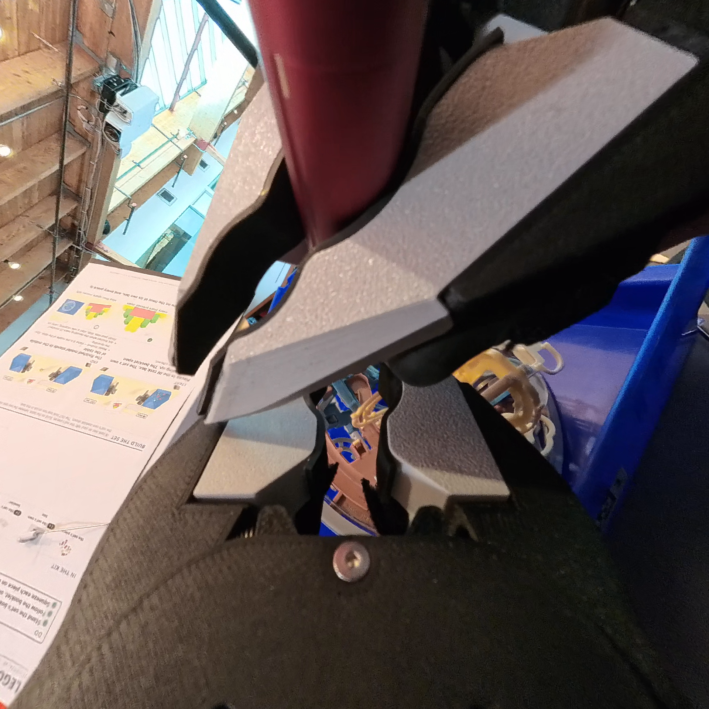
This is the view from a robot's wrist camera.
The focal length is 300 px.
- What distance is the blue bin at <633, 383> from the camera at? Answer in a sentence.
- Seen from the camera, the blue bin at <633, 383> lies at a depth of 125 mm.
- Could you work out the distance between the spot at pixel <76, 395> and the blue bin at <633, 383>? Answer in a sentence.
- The spot at pixel <76, 395> and the blue bin at <633, 383> sit about 506 mm from each other.
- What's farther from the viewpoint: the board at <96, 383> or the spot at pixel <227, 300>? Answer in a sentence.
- In this photo, of the board at <96, 383> and the spot at pixel <227, 300>, the more distant one is the board at <96, 383>.
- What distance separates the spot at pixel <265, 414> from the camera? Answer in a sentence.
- The range from the camera to the spot at pixel <265, 414> is 82 mm.
